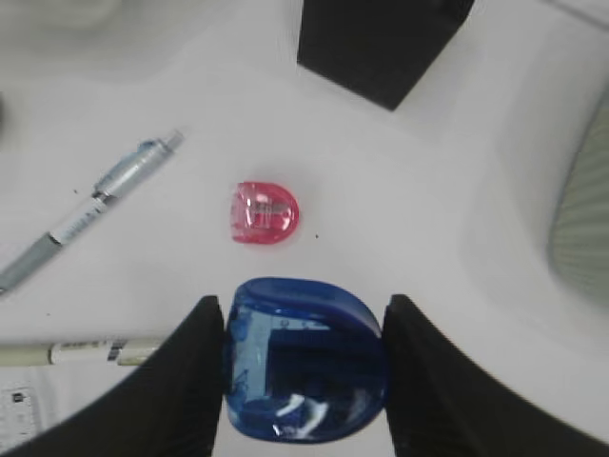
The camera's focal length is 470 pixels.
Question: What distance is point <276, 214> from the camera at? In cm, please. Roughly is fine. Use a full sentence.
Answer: In camera coordinates, point <276, 214> has a depth of 28 cm.

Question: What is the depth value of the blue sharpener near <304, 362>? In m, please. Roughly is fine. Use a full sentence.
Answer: Along the camera's viewing axis, the blue sharpener near <304, 362> is 0.10 m out.

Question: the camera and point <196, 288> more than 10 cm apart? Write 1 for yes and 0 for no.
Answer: 1

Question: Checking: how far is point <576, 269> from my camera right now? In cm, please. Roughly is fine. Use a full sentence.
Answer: Measured from the camera, point <576, 269> is 28 cm away.

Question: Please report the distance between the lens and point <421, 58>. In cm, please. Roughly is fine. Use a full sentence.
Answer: From the viewpoint of this photo, point <421, 58> is 23 cm away.

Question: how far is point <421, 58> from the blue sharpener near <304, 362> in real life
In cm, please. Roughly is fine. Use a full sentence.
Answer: Between the blue sharpener near <304, 362> and point <421, 58>, the distance is 18 cm.

